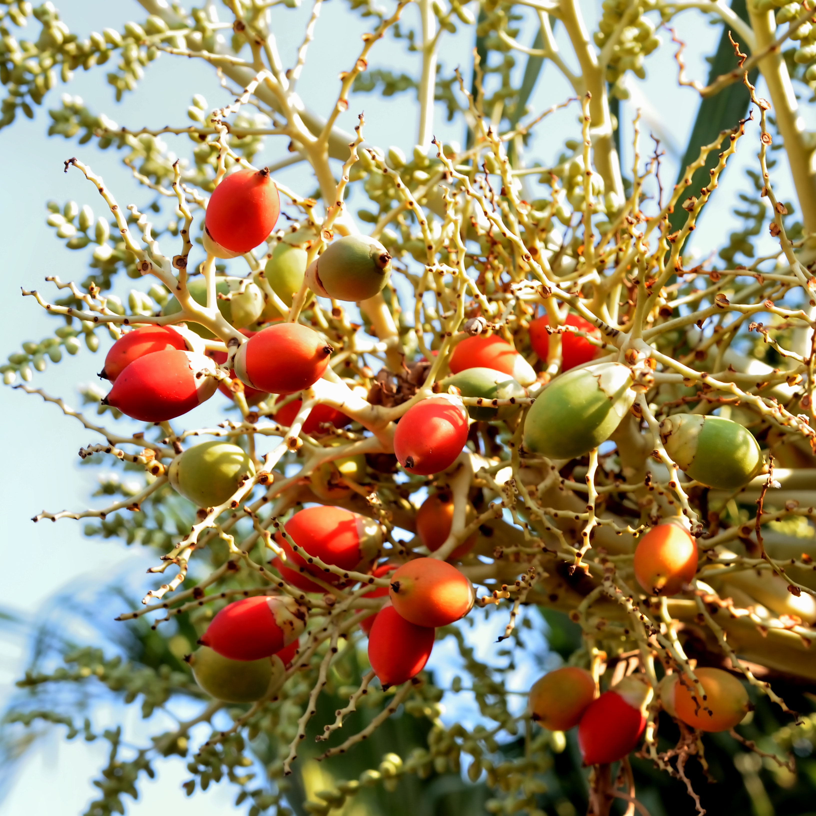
The estimated distance from the green unripe fruit near (578, 410) to the red glossy fruit near (162, 385) is seventeen centimetres.
The red glossy fruit near (162, 385) is roughly three centimetres across.
The real width of the green unripe fruit near (578, 410) is roughly three centimetres.
The real-world length of the green unripe fruit near (578, 410) comes to approximately five centimetres.
